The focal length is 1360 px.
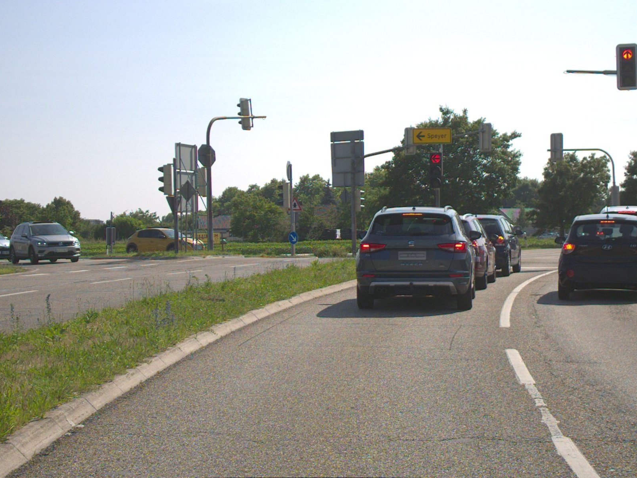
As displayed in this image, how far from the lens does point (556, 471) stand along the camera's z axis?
313 inches

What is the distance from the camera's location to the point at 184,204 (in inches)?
1995

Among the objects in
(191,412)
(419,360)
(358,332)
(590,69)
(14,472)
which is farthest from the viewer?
(590,69)

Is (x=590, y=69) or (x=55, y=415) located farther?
(x=590, y=69)

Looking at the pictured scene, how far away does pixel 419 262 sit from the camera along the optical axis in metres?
20.5

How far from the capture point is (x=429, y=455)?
8.42 metres

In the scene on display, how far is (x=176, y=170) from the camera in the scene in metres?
50.6

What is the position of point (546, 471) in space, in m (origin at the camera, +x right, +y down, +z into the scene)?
(1.32, 1.34, 7.96)

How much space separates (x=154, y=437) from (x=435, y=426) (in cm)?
199

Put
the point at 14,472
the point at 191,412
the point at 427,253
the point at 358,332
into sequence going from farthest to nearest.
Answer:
1. the point at 427,253
2. the point at 358,332
3. the point at 191,412
4. the point at 14,472

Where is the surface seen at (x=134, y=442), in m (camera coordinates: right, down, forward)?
(-1.19, 1.30, 8.80)

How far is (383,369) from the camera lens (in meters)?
13.0

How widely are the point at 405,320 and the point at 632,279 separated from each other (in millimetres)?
5738

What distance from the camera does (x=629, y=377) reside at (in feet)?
41.2

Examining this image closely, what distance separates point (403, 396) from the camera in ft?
36.3

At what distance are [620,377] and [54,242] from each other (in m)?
41.4

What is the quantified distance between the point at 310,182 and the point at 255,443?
206 feet

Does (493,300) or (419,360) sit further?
(493,300)

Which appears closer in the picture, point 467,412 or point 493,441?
point 493,441

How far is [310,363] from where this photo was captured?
1345 centimetres

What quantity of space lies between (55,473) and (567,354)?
25.8ft

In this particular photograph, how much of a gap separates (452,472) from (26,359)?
5272 mm

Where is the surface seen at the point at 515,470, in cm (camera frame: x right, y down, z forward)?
(116, 135, 802)
